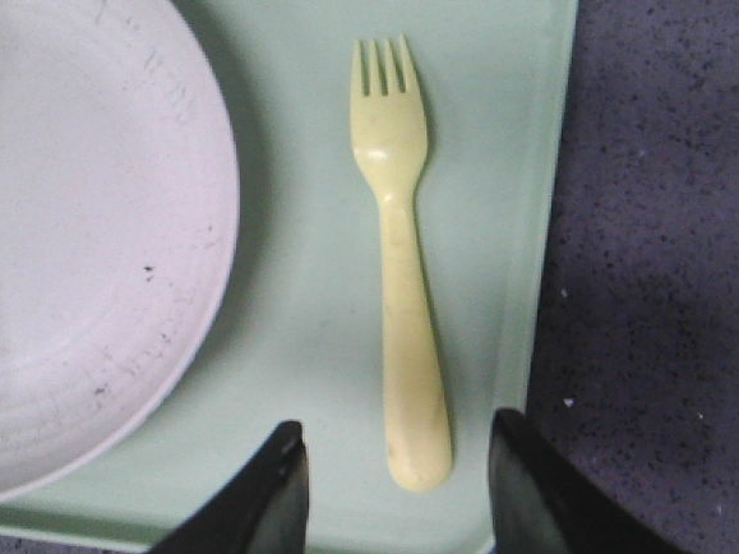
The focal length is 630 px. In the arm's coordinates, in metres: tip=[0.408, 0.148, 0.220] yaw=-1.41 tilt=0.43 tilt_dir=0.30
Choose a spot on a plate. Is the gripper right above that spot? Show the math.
Plate: at (114, 171)
Where the gripper would land: (428, 404)
Offset right in the image ≈ -0.107 m
Offset up in the image ≈ 0.083 m
Image right, in the arm's axes = (cos(yaw), sin(yaw)) = (cos(-1.41), sin(-1.41)) = (0.160, -0.987)
Image up, in the arm's axes = (-sin(yaw), cos(yaw)) = (0.987, 0.160)
Move = offset right · image right + offset up · image up = -0.107 · (0.160, -0.987) + 0.083 · (0.987, 0.160) = (0.065, 0.119) m
New position = tip + move = (0.408, 0.148) + (0.065, 0.119) = (0.473, 0.267) m
Distance to move = √(0.065² + 0.119²) = 0.136 m
Lined up (within 0.02 m)? 0.136 ≥ 0.02, so no
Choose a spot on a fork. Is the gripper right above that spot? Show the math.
Fork: at (389, 130)
Where the gripper would land: (428, 404)
Offset right in the image ≈ -0.011 m
Offset up in the image ≈ 0.094 m
Image right, in the arm's axes = (cos(yaw), sin(yaw)) = (cos(-1.41), sin(-1.41)) = (0.160, -0.987)
Image up, in the arm's axes = (-sin(yaw), cos(yaw)) = (0.987, 0.160)
Move = offset right · image right + offset up · image up = -0.011 · (0.160, -0.987) + 0.094 · (0.987, 0.160) = (0.091, 0.026) m
New position = tip + move = (0.408, 0.148) + (0.091, 0.026) = (0.499, 0.174) m
Distance to move = √(0.091² + 0.026²) = 0.095 m
Lined up (within 0.02 m)? 0.095 ≥ 0.02, so no
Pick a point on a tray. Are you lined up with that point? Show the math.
Tray: at (290, 351)
Where the gripper would land: (428, 404)
Offset right in the image ≈ -0.049 m
Offset up in the image ≈ 0.019 m
Image right, in the arm's axes = (cos(yaw), sin(yaw)) = (cos(-1.41), sin(-1.41)) = (0.160, -0.987)
Image up, in the arm's axes = (-sin(yaw), cos(yaw)) = (0.987, 0.160)
Move = offset right · image right + offset up · image up = -0.049 · (0.160, -0.987) + 0.019 · (0.987, 0.160) = (0.011, 0.051) m
New position = tip + move = (0.408, 0.148) + (0.011, 0.051) = (0.419, 0.199) m
Distance to move = √(0.011² + 0.051²) = 0.052 m
Lined up (within 0.02 m)? 0.052 ≥ 0.02, so no
